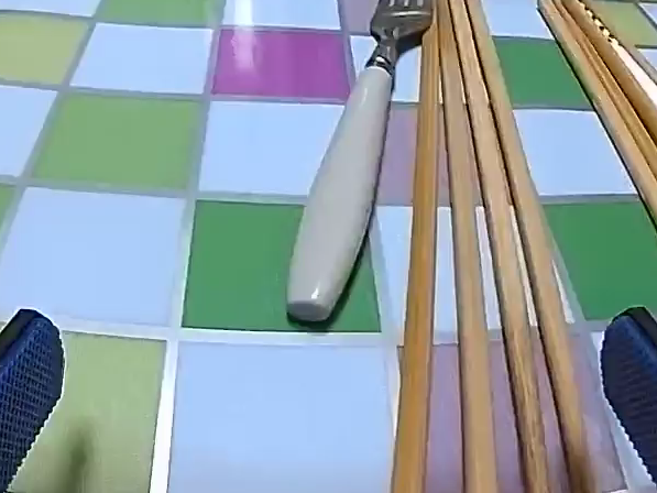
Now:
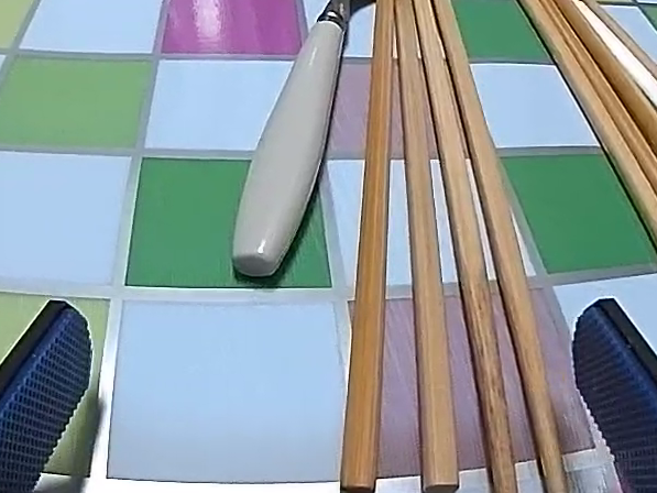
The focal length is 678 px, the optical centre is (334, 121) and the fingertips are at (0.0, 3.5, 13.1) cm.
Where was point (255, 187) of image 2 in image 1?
[309, 233]
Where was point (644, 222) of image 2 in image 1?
out of view
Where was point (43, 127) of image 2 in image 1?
[96, 165]
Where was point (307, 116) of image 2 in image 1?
[357, 163]
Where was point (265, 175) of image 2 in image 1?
[318, 221]
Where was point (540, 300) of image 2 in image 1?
[578, 347]
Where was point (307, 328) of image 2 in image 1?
[357, 371]
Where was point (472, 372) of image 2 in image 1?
[514, 416]
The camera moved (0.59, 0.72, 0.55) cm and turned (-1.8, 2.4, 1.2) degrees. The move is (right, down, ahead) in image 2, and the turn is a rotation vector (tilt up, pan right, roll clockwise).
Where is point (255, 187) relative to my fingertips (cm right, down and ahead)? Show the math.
Match in image 1: (309, 233)
Lens distortion: small
With the camera's turn undone = (309, 233) rotated by (1.8, -2.4, -1.2) degrees = (283, 212)
Shift in x = 283 − 255 = 28 px
Pixels from centre = 283 − 334 = -51 px
Depth = (focal length × move right − pixels from centre × move ahead) ÷ shift = (678 × 0.59 − (-51) × 0.55) ÷ 28 = (400.02 − (-28.05)) ÷ 28 = 428.07 ÷ 28 = 15.3 cm
Right of the camera = (x − centre x) × depth ÷ focal length = (255 − 334) × 15.3 ÷ 678 = -1.8 cm
Down from the camera = (y − centre y) × depth ÷ focal length = (187 − 121) × 15.3 ÷ 678 = 1.5 cm
From the fingertips = (right, down, depth) − fingertips = (-1.8, 1.5, 15.3) − (0.0, 3.5, 13.1) = (-1.8, -2.0, 2.2) cm
Between the fingers? no
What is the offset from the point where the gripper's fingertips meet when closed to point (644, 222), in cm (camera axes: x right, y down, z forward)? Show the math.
Match in image 1: out of view, so can't triangulate
Estimated depth ≈ 17.5 cm
Right of the camera ≈ 8.7 cm
Down from the camera ≈ 2.8 cm
From the fingertips = (right, down, depth) − fingertips = (8.7, 2.8, 17.5) − (0.0, 3.5, 13.1) = (8.7, -0.7, 4.4) cm
Between the fingers? no
